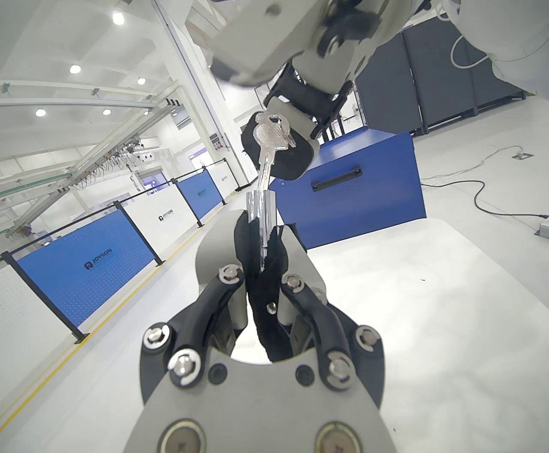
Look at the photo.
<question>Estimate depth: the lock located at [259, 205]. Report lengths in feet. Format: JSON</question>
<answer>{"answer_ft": 0.4}</answer>
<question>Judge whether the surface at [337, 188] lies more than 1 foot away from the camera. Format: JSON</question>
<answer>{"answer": true}</answer>
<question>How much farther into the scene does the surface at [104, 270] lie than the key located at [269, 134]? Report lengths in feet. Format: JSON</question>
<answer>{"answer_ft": 8.3}</answer>
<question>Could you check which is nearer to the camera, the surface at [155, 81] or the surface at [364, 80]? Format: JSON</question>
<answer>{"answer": "surface at [364, 80]"}</answer>
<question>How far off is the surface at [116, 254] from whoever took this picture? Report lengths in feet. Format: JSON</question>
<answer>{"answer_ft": 9.3}</answer>
